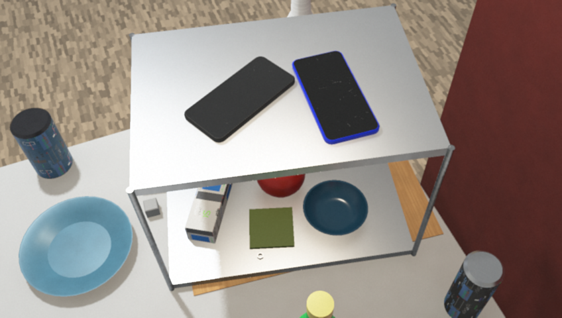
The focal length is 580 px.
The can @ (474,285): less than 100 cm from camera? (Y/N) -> Y
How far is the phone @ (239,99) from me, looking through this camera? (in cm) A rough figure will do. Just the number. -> 74
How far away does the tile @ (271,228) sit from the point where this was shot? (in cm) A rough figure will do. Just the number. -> 93
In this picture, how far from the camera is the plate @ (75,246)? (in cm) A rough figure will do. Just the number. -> 94
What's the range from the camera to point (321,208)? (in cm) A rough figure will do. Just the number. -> 95
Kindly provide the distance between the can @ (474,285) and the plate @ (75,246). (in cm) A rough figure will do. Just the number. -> 61
